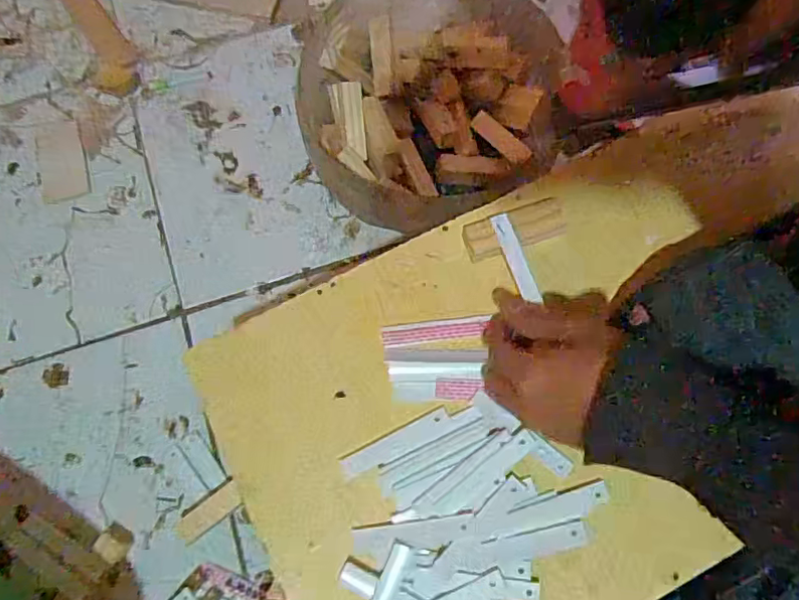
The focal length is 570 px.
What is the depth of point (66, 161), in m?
0.619
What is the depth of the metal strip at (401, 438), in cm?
40.5
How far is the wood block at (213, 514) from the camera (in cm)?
52.3
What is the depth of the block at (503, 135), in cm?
57.3
